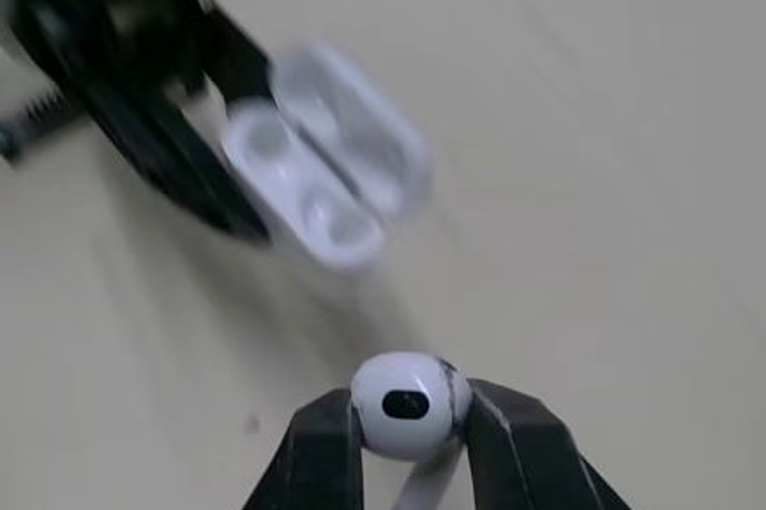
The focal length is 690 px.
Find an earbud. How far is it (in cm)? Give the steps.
Position in the image: (410, 396)
Endpoints: (401, 353), (439, 504)
Size in pixels = √((439 - 401)² + (504 - 353)²) = 156 px
Real size ≈ 2.4 cm
Distance from the camera = focal length · real size / size in pixels = 690 · 2.4 / 156 = 10.6 cm
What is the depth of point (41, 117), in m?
0.262
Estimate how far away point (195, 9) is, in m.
0.218
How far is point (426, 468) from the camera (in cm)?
10.3
